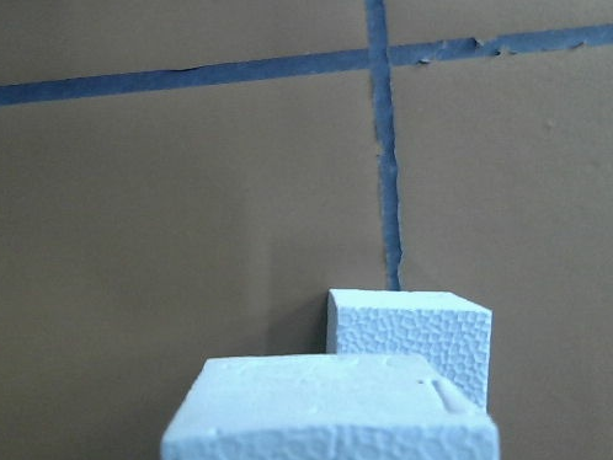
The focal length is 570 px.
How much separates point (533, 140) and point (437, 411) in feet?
0.662

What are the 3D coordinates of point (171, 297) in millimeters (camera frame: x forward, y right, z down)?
(283, -67, 34)

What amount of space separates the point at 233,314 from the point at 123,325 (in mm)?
55

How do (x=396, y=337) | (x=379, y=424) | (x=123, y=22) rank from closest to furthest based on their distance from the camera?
(x=379, y=424) < (x=396, y=337) < (x=123, y=22)

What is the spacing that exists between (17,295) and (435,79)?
234mm

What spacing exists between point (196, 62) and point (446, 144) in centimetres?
13.0

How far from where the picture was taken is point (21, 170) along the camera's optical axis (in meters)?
0.280

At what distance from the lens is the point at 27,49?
0.279m

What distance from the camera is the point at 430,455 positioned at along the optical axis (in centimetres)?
11.5

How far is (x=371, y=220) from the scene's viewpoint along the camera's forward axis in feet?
0.934

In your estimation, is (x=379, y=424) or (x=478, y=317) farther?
(x=478, y=317)

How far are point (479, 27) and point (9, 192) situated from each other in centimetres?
24.7

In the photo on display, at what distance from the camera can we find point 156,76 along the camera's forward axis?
0.281 meters

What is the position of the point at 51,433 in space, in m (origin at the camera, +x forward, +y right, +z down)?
(0.283, -0.129, 0.103)

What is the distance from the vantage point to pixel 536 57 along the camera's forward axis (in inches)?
11.23

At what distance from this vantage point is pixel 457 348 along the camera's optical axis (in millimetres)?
223

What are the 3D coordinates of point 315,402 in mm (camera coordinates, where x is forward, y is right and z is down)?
(127, 2, 38)

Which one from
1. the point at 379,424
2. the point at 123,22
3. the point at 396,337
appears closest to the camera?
the point at 379,424

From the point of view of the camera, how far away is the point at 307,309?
0.934ft

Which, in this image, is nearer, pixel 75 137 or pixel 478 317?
pixel 478 317

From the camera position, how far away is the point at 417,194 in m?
0.285

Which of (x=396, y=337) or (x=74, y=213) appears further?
(x=74, y=213)

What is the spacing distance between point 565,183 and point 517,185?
0.023 meters
